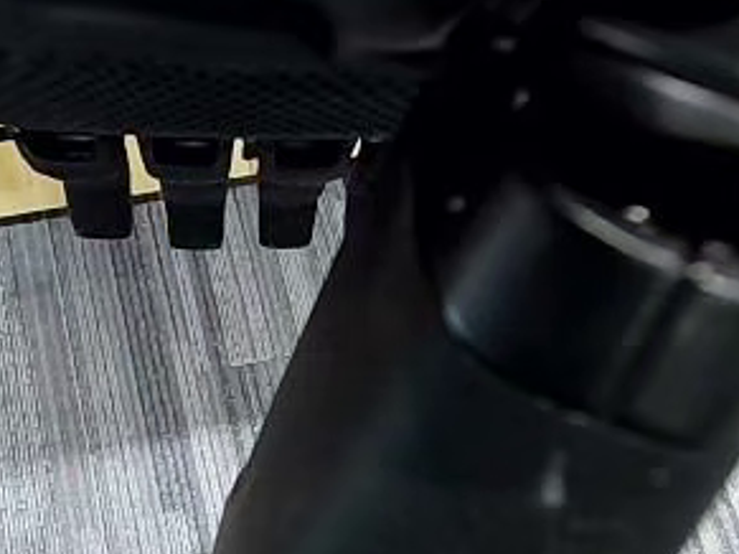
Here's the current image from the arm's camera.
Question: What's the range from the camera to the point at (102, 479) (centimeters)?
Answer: Somewhere near 61.9 cm.

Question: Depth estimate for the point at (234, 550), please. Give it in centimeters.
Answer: That's 7.4 cm.

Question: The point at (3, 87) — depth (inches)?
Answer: About 2.8 in.

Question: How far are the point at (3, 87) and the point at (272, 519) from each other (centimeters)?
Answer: Around 4.8 cm, point to point.

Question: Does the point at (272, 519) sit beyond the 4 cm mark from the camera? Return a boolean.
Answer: True

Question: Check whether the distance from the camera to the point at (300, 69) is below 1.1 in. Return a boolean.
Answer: False

